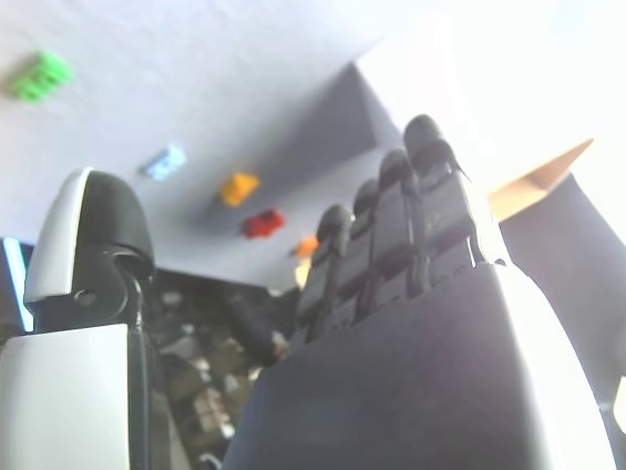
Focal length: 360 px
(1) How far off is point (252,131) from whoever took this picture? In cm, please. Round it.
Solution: around 36 cm
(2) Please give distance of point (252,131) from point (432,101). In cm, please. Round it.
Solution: around 17 cm
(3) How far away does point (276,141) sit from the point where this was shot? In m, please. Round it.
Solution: around 0.39 m
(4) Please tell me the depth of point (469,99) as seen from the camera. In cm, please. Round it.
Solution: around 29 cm
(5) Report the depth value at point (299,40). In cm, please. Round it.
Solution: around 30 cm
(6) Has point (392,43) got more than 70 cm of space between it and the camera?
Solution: no
